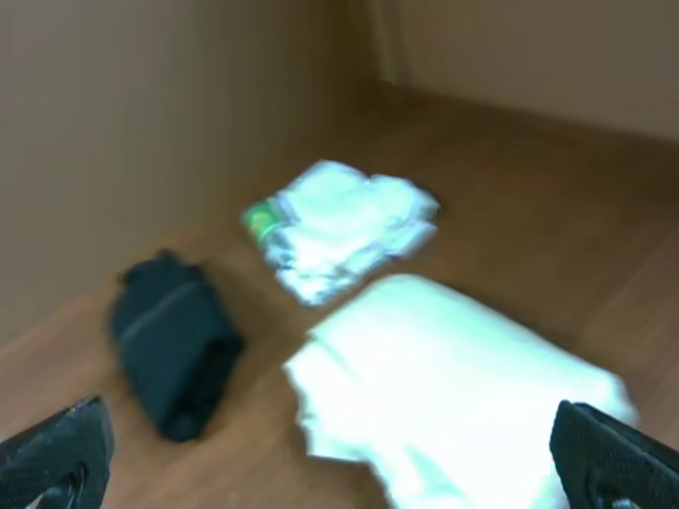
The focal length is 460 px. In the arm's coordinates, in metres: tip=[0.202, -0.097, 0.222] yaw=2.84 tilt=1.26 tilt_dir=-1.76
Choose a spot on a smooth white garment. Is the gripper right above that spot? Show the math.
Smooth white garment: pixel (433, 386)
Spot straight below the gripper: below the image
Error right in the image ≈ 0.002 m
Error up in the image ≈ 0.105 m
Image right, in the arm's axes = (cos(yaw), sin(yaw)) = (cos(2.84), sin(2.84)) = (-0.955, 0.297)
Image up, in the arm's axes = (-sin(yaw), cos(yaw)) = (-0.297, -0.955)
Move = error right × image right + error up × image up = 0.002 × (-0.955, 0.297) + 0.105 × (-0.297, -0.955) = (-0.033, -0.100) m
New position = tip + move = (0.202, -0.097) + (-0.033, -0.100) = (0.169, -0.197) m
Length of the move = √((-0.033)² + (-0.100)²) = 0.105 m
Lined up (within 0.02 m)? 0.105 ≥ 0.02, so no
